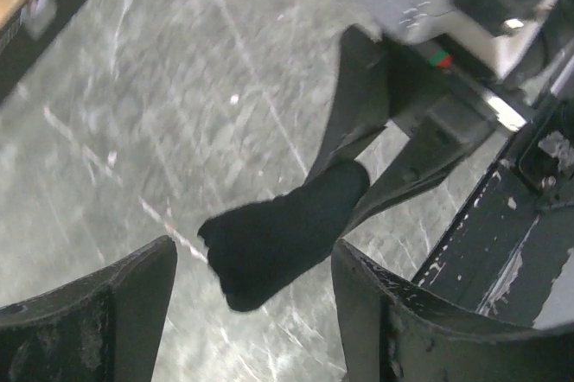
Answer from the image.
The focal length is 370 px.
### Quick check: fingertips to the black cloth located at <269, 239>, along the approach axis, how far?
1.4 in

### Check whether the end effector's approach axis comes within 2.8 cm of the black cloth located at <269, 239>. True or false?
false

